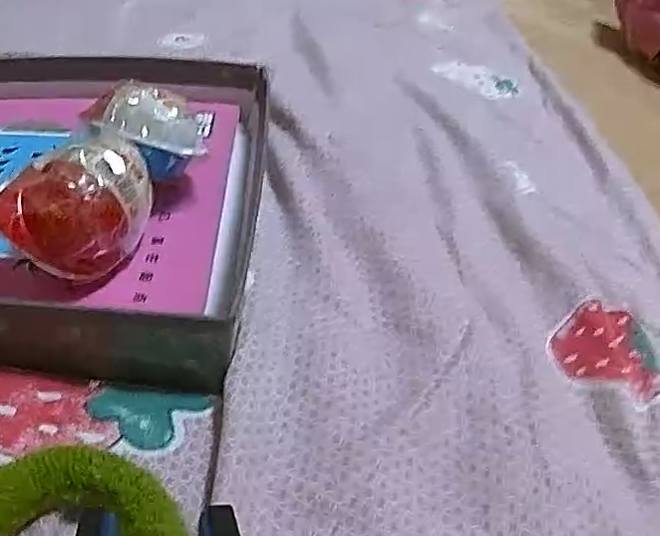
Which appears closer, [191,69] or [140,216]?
[140,216]

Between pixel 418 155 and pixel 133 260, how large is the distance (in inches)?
7.43

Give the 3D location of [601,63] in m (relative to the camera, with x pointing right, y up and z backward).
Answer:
(0.357, 0.264, -0.696)

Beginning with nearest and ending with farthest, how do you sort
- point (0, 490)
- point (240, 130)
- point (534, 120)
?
point (0, 490), point (240, 130), point (534, 120)

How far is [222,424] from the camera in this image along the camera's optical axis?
0.642ft

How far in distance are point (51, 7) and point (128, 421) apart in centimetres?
47.6

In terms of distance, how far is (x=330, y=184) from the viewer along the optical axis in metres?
0.323

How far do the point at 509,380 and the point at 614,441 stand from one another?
5.0 cm

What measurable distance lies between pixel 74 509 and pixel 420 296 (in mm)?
167

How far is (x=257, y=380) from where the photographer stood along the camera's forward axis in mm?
211

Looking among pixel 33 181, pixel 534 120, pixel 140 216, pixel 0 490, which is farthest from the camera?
pixel 534 120

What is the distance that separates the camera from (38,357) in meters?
0.203

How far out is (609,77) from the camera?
65.0 cm

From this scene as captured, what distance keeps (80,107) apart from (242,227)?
0.175 m

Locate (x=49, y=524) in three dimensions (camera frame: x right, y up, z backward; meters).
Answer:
(-0.078, -0.073, -0.150)

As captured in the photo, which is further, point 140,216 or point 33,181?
point 140,216

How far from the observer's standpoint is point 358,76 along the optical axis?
43.9 centimetres

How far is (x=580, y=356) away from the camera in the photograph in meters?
0.250

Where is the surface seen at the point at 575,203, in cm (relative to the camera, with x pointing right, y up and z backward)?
(15.6, 4.4, -36.2)

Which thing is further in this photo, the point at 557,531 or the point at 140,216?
the point at 140,216

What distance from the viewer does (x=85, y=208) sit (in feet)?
0.705

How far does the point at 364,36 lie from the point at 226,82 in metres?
0.189

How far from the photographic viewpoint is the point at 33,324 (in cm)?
19.4
